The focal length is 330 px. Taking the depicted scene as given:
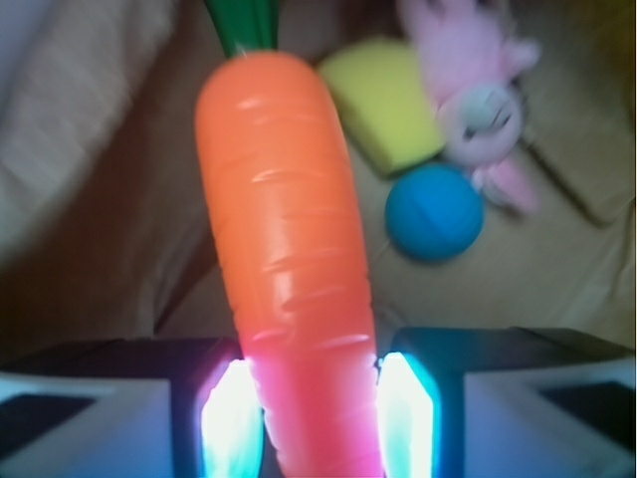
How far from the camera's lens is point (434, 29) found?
0.130 metres

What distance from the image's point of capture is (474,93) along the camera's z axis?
0.126m

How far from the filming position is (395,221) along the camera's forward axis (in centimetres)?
13.6

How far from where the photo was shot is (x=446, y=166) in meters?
0.144

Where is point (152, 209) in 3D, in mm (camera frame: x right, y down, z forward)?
(-60, -14, 131)

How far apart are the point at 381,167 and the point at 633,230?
0.138 m

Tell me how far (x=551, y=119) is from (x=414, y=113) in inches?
3.26

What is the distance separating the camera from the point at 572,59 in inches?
6.00

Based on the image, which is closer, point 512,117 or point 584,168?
point 512,117

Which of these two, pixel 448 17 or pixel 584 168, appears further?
pixel 584 168

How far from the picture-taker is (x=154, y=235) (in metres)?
0.139

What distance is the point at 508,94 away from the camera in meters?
0.125

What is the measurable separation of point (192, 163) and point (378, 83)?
8.6 centimetres

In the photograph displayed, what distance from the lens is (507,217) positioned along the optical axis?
6.34 inches

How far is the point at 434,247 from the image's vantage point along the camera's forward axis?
5.11 inches

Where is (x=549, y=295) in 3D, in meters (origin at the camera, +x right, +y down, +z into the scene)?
(0.126, 0.026, 0.159)

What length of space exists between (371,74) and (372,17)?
0.038 meters

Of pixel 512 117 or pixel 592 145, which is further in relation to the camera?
pixel 592 145

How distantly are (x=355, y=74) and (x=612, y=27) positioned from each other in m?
0.133

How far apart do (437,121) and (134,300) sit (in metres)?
0.148

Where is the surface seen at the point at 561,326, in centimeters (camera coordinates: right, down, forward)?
(13.2, 4.2, 15.8)
